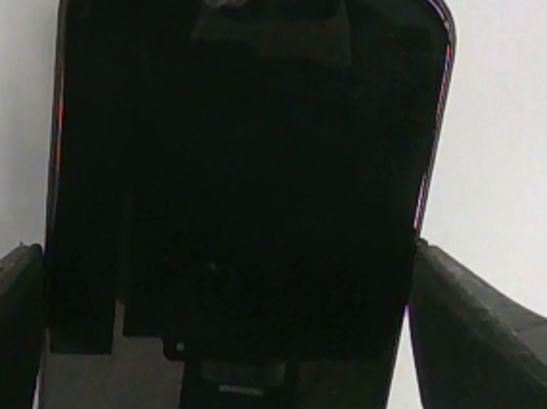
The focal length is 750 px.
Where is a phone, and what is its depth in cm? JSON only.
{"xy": [242, 150], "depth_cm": 13.7}
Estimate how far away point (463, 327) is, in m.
0.11
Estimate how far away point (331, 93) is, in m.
0.14
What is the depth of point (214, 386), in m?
0.15
